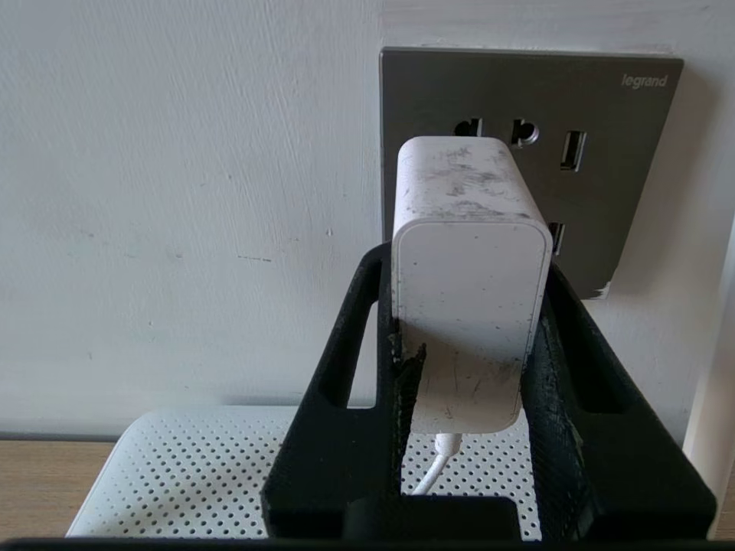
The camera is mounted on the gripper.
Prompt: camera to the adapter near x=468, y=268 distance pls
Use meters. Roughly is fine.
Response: 0.09

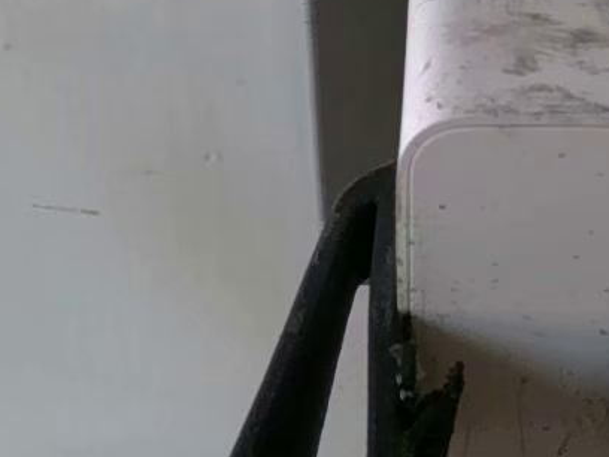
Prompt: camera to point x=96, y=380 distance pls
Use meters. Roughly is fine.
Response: 0.22

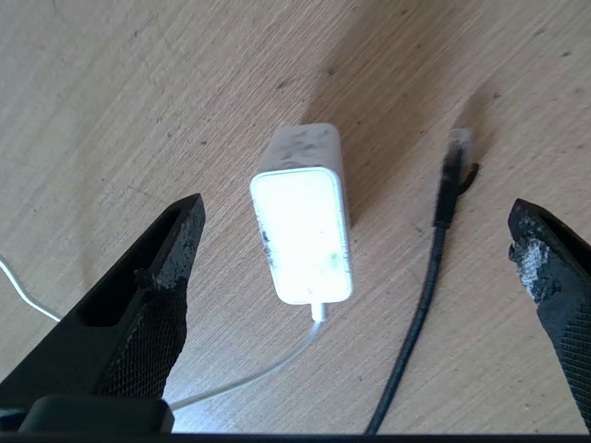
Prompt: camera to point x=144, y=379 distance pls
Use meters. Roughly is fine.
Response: 0.08

